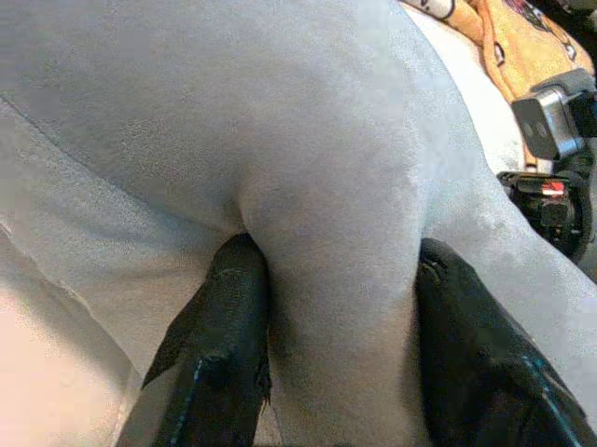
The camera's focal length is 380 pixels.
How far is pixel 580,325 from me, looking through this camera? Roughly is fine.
around 5 inches
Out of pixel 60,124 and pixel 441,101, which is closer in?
pixel 60,124
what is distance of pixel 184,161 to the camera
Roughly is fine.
around 3 inches
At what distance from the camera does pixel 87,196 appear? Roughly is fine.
around 3 inches
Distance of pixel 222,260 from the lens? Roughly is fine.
around 3 inches
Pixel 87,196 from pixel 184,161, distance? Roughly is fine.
around 1 inch
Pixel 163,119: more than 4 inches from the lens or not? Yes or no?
no
